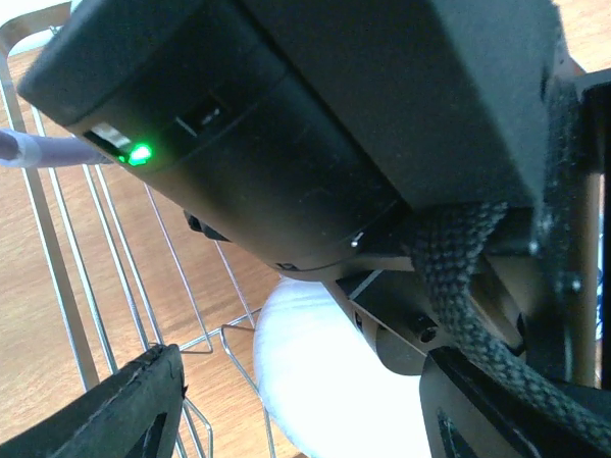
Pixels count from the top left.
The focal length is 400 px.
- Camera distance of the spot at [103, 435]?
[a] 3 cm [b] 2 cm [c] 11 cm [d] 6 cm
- [d]
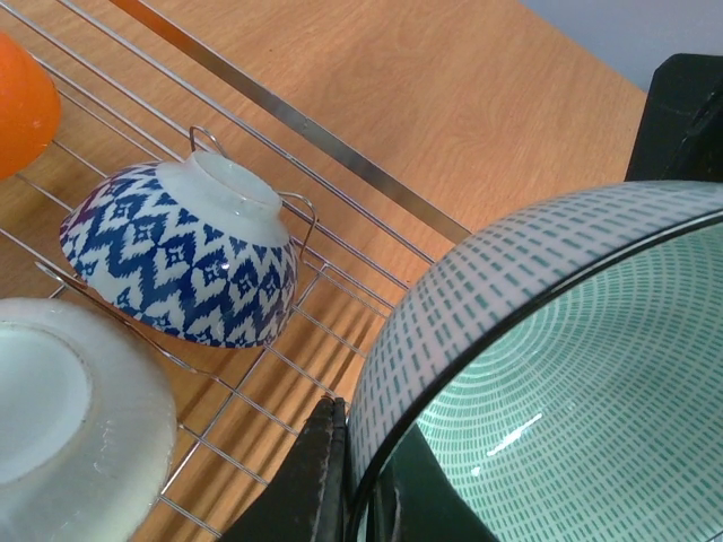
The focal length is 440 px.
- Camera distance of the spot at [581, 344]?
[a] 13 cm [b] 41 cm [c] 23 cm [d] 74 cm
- [a]
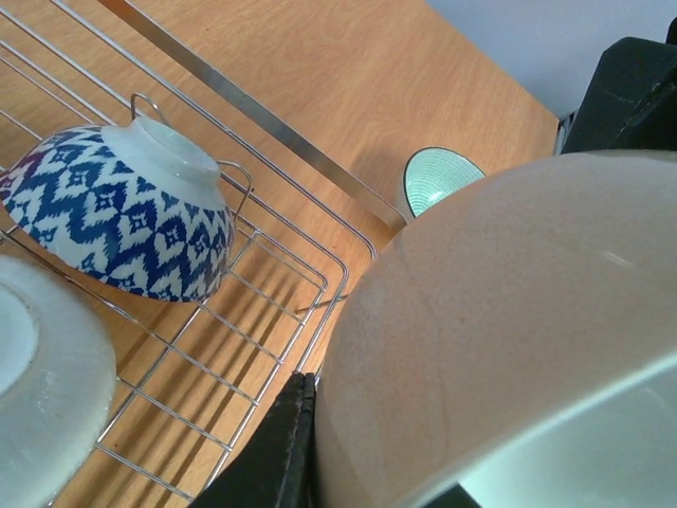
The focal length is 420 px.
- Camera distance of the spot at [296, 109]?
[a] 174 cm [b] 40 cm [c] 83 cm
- [b]
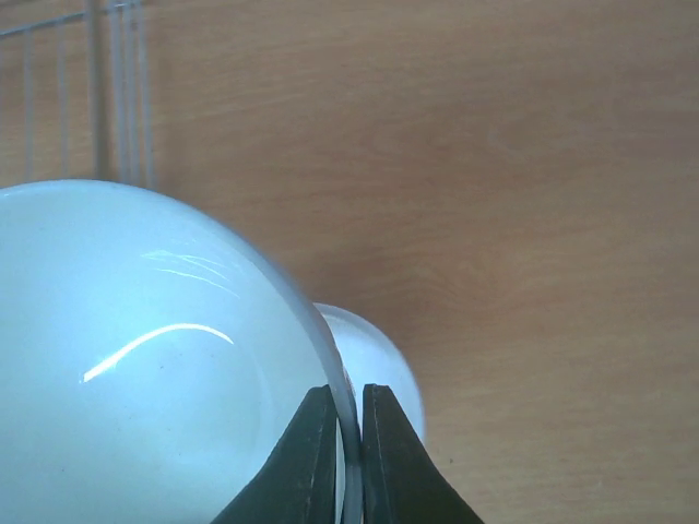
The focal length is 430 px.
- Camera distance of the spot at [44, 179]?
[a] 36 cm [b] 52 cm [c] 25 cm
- [a]
